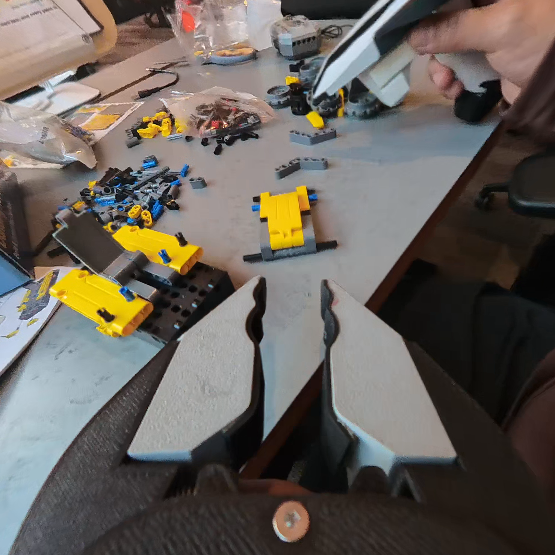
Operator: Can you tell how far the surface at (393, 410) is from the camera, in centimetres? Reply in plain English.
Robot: The surface at (393, 410) lies at roughly 6.8 cm from the camera.
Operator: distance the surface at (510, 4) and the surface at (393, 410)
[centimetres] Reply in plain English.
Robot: The distance of the surface at (510, 4) from the surface at (393, 410) is about 29.6 cm.
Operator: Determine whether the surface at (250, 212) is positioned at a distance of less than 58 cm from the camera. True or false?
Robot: true
